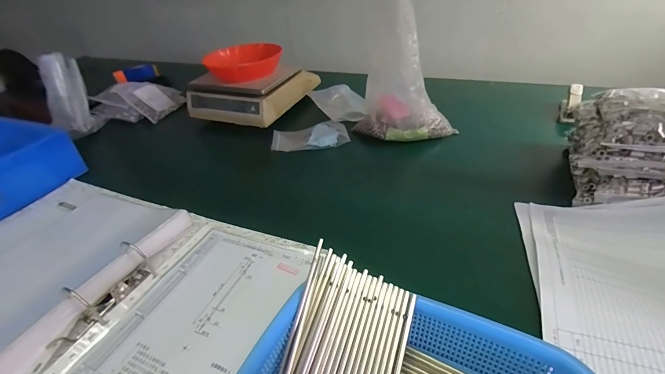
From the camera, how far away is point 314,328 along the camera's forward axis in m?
0.33

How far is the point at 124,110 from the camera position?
83.2 centimetres

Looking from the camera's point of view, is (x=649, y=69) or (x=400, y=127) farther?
(x=649, y=69)

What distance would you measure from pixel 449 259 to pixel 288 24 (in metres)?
1.42

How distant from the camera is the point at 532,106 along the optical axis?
0.91m

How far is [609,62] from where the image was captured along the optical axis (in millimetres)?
1370

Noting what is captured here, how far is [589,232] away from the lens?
0.46 meters

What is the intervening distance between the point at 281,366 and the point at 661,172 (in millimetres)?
558

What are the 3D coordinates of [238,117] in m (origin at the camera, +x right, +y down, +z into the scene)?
(-0.233, -0.172, 0.786)

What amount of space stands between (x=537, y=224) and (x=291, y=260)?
0.37 m

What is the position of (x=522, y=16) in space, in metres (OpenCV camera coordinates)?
(0.919, -0.823, 1.537)

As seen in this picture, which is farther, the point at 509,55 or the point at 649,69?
the point at 509,55

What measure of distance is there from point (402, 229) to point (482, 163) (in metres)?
0.23

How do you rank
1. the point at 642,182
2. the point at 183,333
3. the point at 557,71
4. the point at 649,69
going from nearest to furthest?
the point at 183,333 → the point at 642,182 → the point at 649,69 → the point at 557,71

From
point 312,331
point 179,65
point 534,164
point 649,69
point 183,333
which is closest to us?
point 312,331

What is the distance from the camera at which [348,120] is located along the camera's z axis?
2.613 ft

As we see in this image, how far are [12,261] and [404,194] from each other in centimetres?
70.4

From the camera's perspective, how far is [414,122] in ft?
2.28

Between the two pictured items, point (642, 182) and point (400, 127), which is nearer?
point (642, 182)

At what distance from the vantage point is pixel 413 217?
2.411 ft

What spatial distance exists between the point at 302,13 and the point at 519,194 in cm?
139.1

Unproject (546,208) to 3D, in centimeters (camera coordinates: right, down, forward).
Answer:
(34.6, 3.4, 51.3)

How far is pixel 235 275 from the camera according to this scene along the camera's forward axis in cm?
45.0
